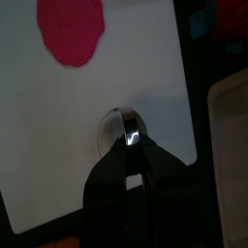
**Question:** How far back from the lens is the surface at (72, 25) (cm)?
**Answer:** about 19.4 centimeters

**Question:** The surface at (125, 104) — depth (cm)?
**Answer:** about 21.6 centimeters

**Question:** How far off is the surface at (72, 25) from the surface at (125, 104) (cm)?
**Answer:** about 10.4 centimeters

